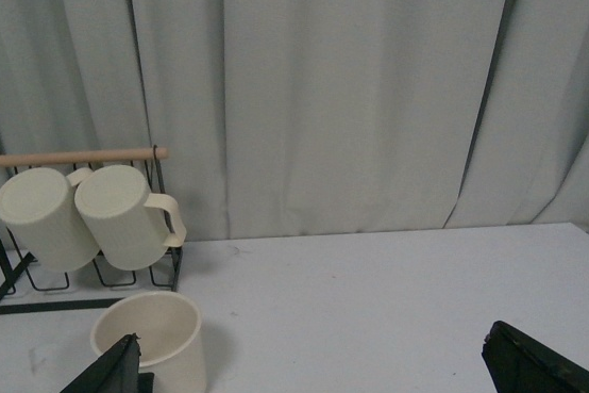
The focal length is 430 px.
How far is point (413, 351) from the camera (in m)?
0.448
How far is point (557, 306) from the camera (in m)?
0.506
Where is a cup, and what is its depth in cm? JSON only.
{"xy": [165, 318], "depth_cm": 40.6}
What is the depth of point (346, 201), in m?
0.621
